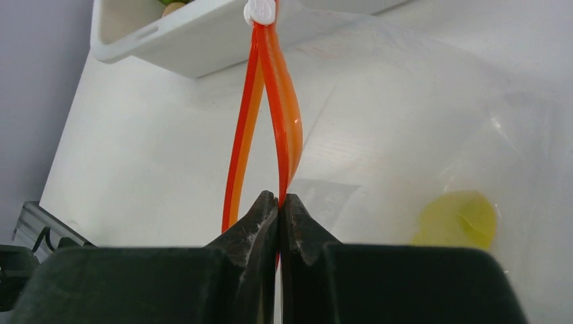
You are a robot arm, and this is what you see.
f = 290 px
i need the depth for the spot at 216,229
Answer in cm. 41.2
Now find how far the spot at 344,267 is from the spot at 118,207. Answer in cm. 57.5
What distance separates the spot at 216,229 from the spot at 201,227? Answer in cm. 2.9
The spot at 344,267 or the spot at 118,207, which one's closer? spot at 344,267
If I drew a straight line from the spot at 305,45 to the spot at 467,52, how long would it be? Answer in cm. 19.2
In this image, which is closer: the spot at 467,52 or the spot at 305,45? spot at 467,52
